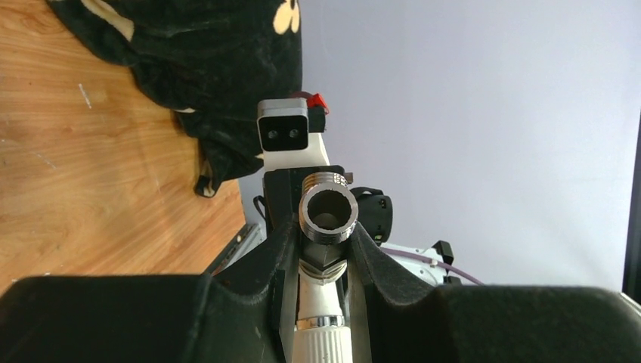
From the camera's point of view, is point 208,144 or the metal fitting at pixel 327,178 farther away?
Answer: point 208,144
